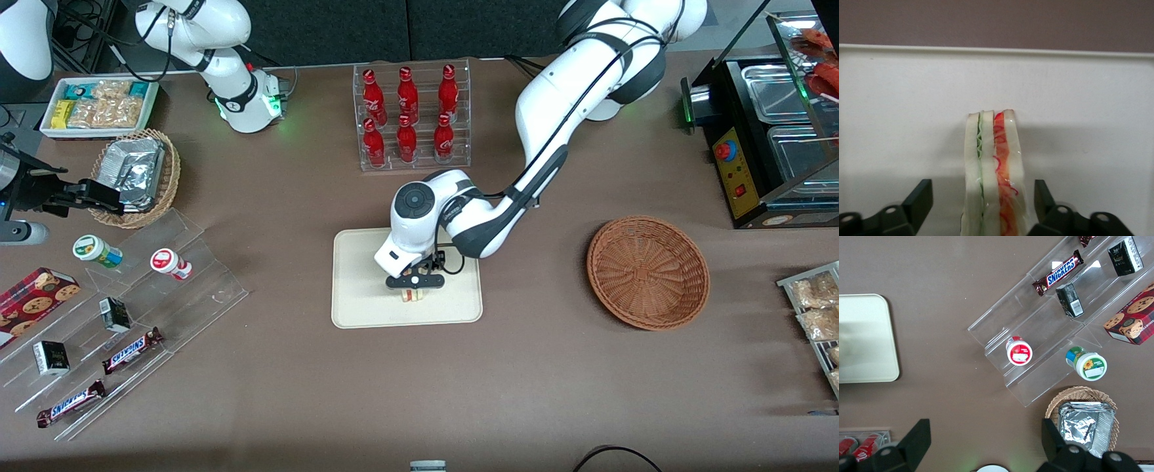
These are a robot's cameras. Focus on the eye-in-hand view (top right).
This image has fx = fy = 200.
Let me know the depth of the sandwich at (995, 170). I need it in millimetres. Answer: The camera is 161 millimetres from the sandwich at (995, 170).
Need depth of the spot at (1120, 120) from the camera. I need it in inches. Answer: Maybe 8.6 inches.
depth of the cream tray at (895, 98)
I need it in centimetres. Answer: 20.3 centimetres or so.
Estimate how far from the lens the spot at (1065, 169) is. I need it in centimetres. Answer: Depth: 21.9 centimetres.
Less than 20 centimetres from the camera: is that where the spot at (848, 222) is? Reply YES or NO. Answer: YES
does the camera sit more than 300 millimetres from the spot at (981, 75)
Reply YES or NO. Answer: NO
